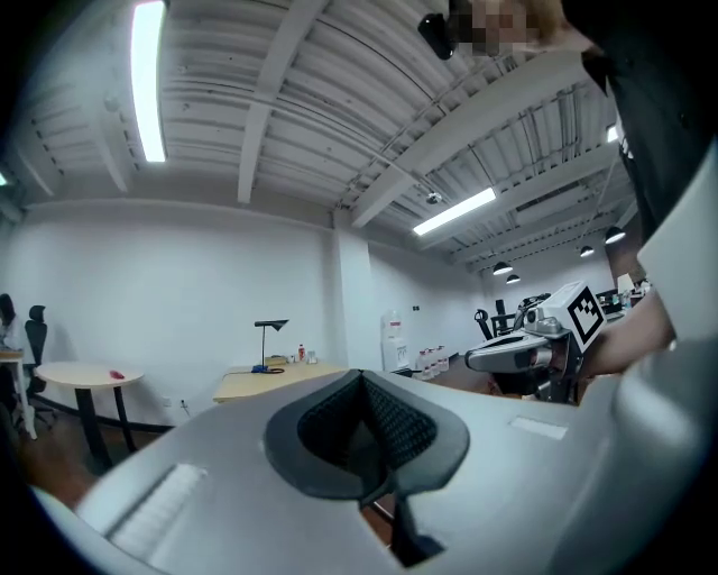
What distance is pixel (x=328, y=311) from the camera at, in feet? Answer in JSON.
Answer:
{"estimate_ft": 7.8}
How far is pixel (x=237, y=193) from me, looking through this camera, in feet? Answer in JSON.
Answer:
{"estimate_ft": 6.0}
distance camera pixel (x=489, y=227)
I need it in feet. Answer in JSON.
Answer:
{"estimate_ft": 11.4}
